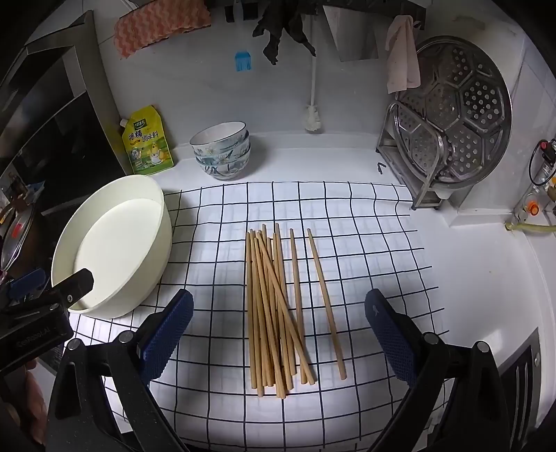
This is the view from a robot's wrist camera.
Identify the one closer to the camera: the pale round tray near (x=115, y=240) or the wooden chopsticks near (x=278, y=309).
the wooden chopsticks
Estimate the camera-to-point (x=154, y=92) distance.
about 13.5 in
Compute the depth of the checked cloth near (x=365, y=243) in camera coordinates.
about 13.1 in
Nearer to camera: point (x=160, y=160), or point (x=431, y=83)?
point (x=431, y=83)
